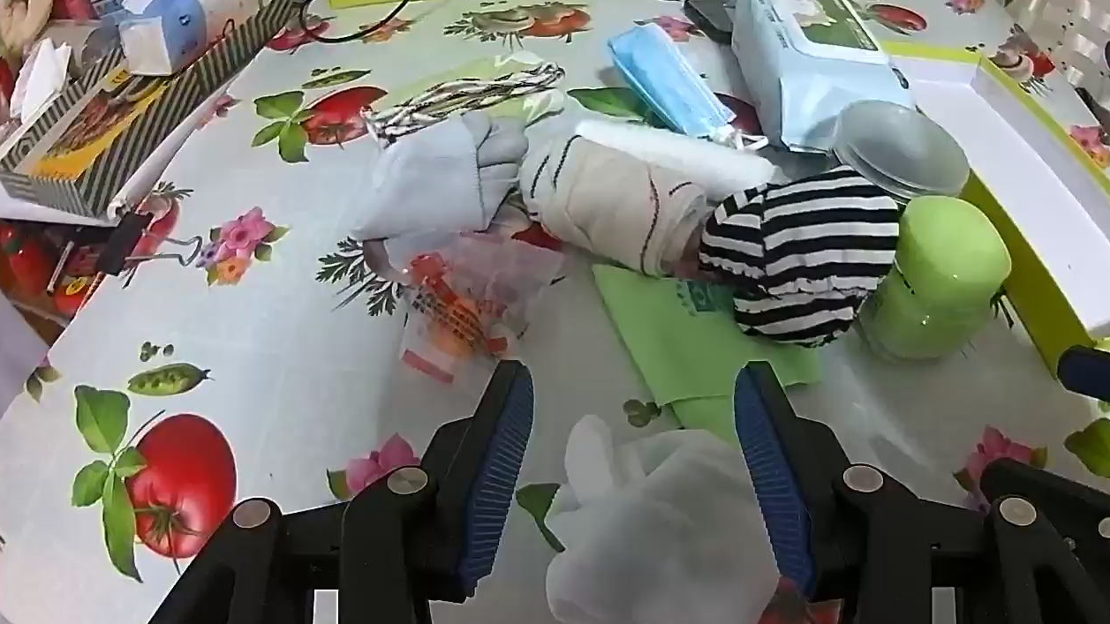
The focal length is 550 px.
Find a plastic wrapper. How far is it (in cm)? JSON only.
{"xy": [465, 299], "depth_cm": 19.9}
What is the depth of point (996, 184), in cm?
31.3
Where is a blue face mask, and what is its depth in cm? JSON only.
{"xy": [668, 83], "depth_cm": 29.8}
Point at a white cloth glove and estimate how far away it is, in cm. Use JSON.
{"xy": [660, 537], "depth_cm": 12.5}
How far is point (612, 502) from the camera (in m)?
0.130
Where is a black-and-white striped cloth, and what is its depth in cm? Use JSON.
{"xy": [796, 255], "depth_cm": 19.8}
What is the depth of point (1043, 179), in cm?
32.4
